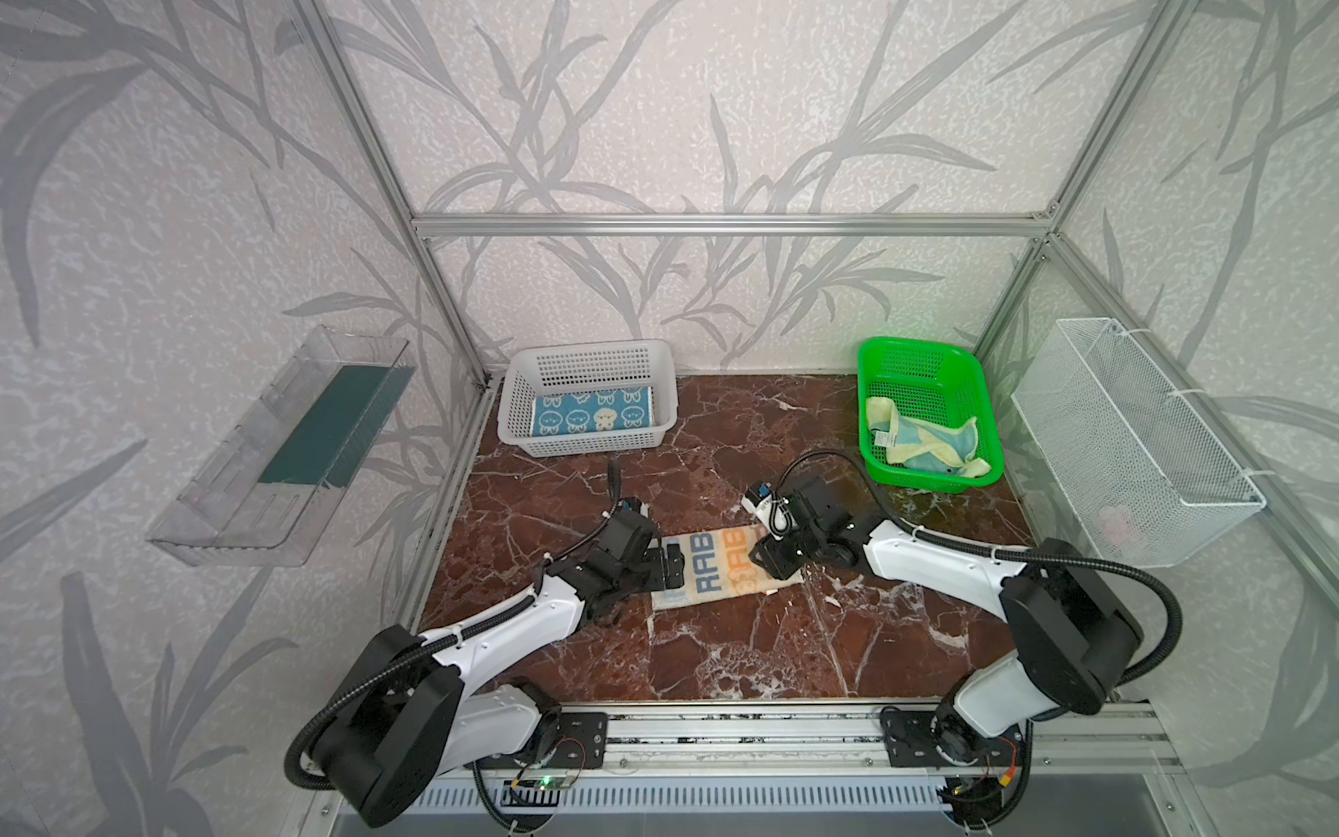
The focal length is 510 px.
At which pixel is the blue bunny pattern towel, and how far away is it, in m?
(606, 409), 1.146 m
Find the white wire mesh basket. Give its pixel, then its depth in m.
(1159, 493), 0.625 m
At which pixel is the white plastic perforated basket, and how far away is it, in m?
(620, 395), 1.171 m
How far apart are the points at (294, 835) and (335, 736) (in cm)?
47.5
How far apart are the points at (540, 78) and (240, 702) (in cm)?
95.3
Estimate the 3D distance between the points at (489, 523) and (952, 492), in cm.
91.0
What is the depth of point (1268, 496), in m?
0.594
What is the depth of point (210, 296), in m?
0.598
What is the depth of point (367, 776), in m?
0.404
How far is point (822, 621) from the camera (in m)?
0.868
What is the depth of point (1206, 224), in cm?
70.0
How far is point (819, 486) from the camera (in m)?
0.710
